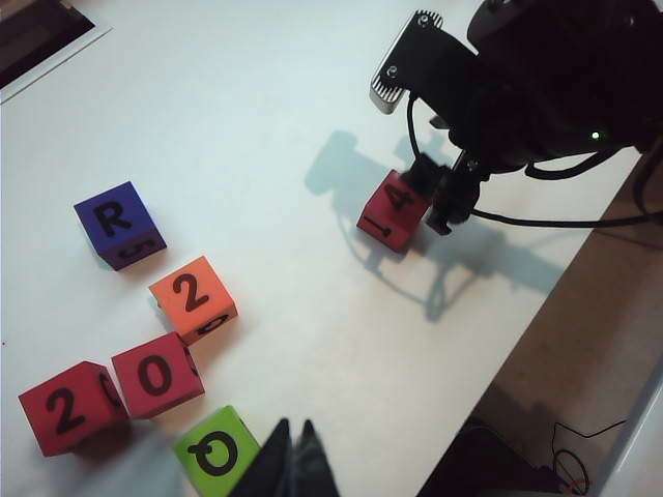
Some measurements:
the spot at pixel column 366, row 235 distance from lens = 19.2 inches.
depth reading for the spot at pixel column 365, row 60 = 22.1 inches.
the spot at pixel column 141, row 20 distance from lens = 21.0 inches.
the spot at pixel column 127, row 195 camera depth = 16.2 inches.
camera range to the spot at pixel column 29, row 279 = 16.8 inches.
camera range to the spot at pixel column 376, row 255 = 18.9 inches.
